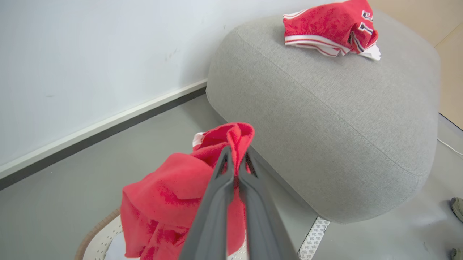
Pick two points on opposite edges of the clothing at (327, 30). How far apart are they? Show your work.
True size ≈ 16.9 cm
Endpoints: (285, 30), (375, 30)
Size in the image = 375 - 285 = 90 px
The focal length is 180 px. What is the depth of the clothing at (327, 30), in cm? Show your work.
Depth = focal length · true size / size in the image = 180 · 16.9 / 90 = 33.8 cm
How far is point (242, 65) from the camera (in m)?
0.420
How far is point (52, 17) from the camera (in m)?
0.271
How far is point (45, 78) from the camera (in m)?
0.323
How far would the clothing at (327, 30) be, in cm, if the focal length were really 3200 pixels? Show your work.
Depth = focal length · true size / size in the image = 3200 · 16.9 / 90 = 600.9 cm
